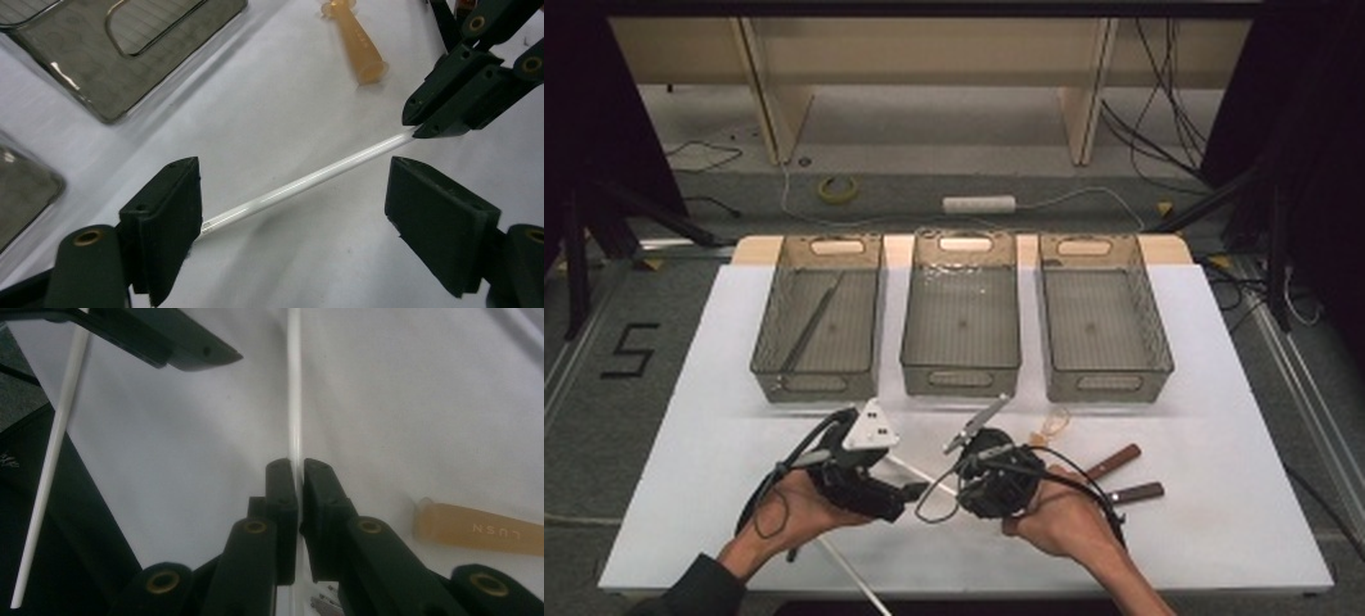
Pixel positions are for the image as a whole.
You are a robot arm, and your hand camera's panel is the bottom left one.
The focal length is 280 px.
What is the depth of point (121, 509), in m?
0.15
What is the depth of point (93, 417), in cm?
16.0
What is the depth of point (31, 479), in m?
0.23
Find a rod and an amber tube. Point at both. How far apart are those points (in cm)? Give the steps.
Rod: pixel (294, 390), depth ≈ 14.5 cm
Amber tube: pixel (481, 530), depth ≈ 11.5 cm
Gap in the image plane ≈ 10.0 cm
Depth gap = 14.5 − 11.5 = 3.0 cm
Straight-line distance = √(gap in the image plane² + depth gap²) = √(10.0² + 3.0²) = 10.4 cm
